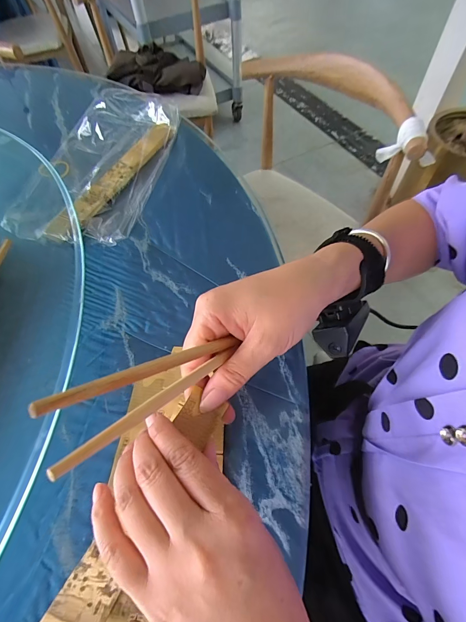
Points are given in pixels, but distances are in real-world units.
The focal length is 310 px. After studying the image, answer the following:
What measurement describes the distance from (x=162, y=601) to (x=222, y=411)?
98 mm

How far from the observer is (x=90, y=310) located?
1.164 ft

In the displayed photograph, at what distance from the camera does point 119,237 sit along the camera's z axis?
15.40 inches

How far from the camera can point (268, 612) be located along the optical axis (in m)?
0.154

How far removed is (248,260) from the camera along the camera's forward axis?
375 millimetres

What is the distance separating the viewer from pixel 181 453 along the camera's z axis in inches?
7.00

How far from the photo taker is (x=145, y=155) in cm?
46.6

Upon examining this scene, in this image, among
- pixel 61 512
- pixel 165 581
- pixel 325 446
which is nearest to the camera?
pixel 165 581

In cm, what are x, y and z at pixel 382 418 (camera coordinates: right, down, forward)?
(13.3, 9.5, 28.2)

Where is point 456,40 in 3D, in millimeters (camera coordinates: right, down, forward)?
(644, -782, 902)

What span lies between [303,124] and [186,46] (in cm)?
104.5

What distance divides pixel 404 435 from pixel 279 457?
10.1 centimetres

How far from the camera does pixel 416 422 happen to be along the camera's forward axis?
0.236 m

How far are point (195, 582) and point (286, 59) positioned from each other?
90.7 centimetres

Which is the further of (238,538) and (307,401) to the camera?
(307,401)

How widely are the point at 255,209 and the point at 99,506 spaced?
0.360m

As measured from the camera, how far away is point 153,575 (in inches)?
6.01

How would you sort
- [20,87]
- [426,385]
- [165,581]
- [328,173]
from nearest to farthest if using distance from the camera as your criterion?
[165,581] < [426,385] < [20,87] < [328,173]

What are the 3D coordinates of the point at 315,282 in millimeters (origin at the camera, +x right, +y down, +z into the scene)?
(54, -19, 208)

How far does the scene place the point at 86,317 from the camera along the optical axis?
350mm

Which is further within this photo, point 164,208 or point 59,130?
point 59,130

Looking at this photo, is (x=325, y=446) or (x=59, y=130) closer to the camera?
(x=325, y=446)

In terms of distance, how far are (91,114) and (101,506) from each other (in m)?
0.529
